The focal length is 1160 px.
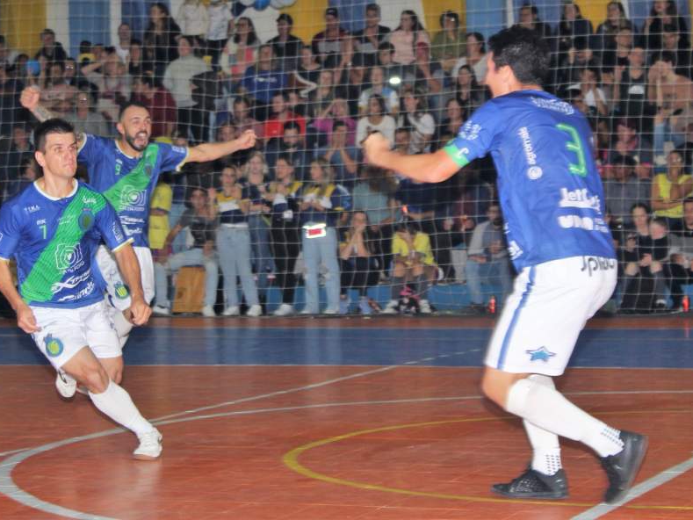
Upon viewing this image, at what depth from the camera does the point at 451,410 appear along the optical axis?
8.04m

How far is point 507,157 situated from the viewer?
16.9 ft

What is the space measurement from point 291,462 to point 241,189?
392 inches

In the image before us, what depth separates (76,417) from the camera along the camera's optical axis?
26.9 ft

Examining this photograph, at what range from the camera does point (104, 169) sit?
9.77 m

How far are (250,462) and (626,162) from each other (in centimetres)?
1001

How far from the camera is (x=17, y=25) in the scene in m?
18.2

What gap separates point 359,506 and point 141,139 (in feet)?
17.1

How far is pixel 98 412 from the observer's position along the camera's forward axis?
8446 mm

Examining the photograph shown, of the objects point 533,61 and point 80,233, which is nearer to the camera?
point 533,61

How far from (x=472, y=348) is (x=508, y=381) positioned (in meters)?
6.52

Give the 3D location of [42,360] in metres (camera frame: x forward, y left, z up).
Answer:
(11.39, 2.98, -0.99)

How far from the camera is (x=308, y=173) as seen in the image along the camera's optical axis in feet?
53.2

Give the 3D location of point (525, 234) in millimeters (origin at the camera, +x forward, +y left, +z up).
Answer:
(5109, -789, 110)

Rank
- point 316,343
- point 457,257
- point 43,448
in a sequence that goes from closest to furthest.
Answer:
point 43,448, point 316,343, point 457,257

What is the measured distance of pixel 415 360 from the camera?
35.6 feet

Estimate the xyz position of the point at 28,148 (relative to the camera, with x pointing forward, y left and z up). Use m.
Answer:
(16.67, 4.57, 1.60)

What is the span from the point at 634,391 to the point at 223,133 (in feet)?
29.6

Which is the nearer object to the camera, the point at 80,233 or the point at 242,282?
the point at 80,233

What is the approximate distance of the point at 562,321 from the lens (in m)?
5.01

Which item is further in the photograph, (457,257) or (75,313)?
(457,257)

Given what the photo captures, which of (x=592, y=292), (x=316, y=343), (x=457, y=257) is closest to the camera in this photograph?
(x=592, y=292)

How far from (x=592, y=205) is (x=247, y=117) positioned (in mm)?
11956
